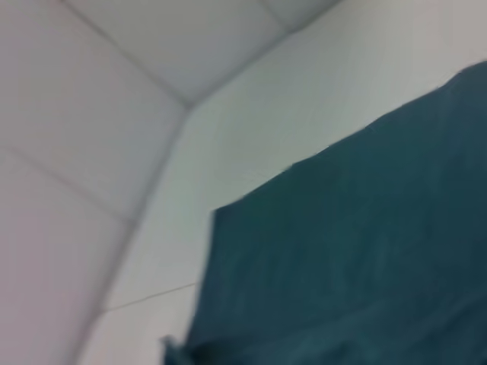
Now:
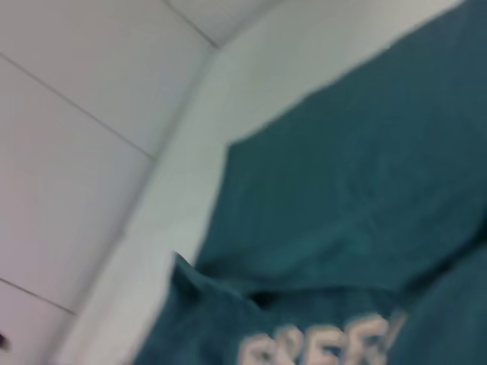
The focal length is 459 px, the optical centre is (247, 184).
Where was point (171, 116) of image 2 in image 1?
[149, 178]
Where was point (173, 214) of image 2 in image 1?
[157, 288]
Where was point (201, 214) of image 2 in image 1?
[187, 289]
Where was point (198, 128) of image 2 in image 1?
[178, 192]
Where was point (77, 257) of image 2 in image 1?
[52, 335]
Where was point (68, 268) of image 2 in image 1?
[43, 349]
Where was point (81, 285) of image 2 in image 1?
out of view
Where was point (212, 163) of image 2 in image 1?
[196, 232]
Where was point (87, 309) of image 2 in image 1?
out of view
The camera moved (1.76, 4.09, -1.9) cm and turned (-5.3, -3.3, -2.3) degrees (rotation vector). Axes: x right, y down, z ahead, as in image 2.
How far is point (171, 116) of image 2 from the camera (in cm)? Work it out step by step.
In image 1: (149, 178)
Lens distortion: small
Without the rotation = (149, 178) rotated by (5.3, 3.3, 2.3) degrees = (177, 132)
Parallax in y = 132 − 116 = 16 px
Pixels from centre = 132 − 184 = -52 px
Depth = (focal length × move down − pixels from centre × move ahead) / parallax = (459 × 4.09 − (-52) × (-1.9)) / 16 = (1877.31 − 98.8) / 16 = 1778.51 / 16 = 111.2 cm
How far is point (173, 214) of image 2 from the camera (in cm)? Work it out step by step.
In image 1: (157, 288)
Lens distortion: small
Without the rotation = (157, 288) rotated by (5.3, 3.3, 2.3) degrees = (182, 240)
Parallax in y = 240 − 214 = 26 px
Pixels from centre = 240 − 184 = 56 px
Depth = (focal length × move down − pixels from centre × move ahead) / parallax = (459 × 4.09 − 56 × (-1.9)) / 26 = (1877.31 − (-106.4)) / 26 = 1983.71 / 26 = 76.3 cm
